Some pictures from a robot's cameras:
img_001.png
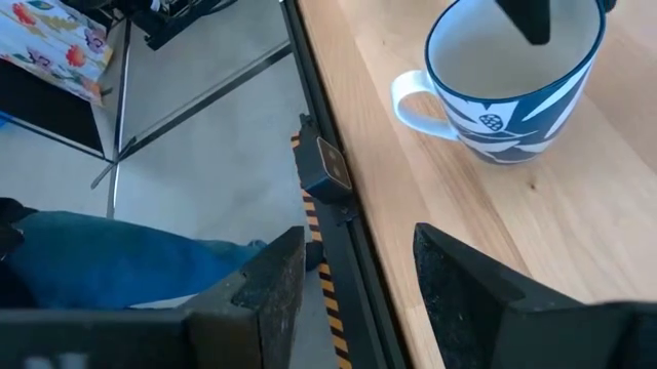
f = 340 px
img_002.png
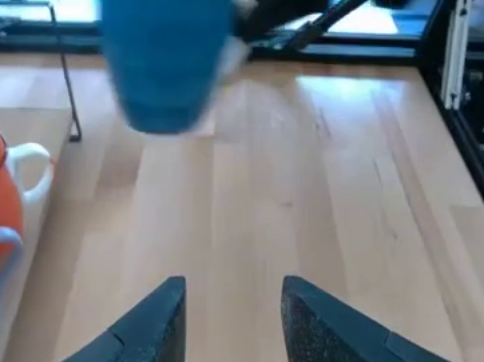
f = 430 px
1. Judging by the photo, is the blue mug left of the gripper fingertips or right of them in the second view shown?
left
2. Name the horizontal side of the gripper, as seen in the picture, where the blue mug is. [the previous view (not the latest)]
right
